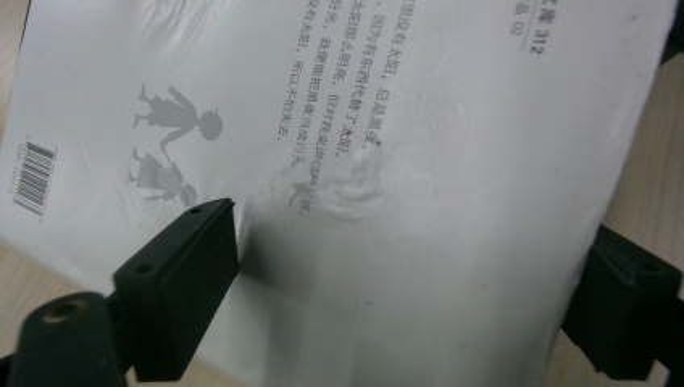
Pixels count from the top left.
1. The spot at (x=681, y=183) is it farther from camera than the spot at (x=536, y=286)? (yes/no)
yes
2. Find out if the spot at (x=92, y=60) is farther than 10 inches from the camera
(yes/no)
no
3. Does the camera see the spot at (x=37, y=147) at a greater distance than the spot at (x=244, y=84)? (yes/no)
yes
4. Tell me how far into the scene the spot at (x=549, y=60) sits, measured from the camera. [inches] A rough figure will do.
Around 3 inches.
5. In this picture, how far from the camera is the spot at (x=541, y=305) (inches)? A rough figure will do.
3 inches or so.
6. What distance is there between the spot at (x=92, y=60) and the spot at (x=549, y=60) (inches)? A rough figure will do.
~6 inches
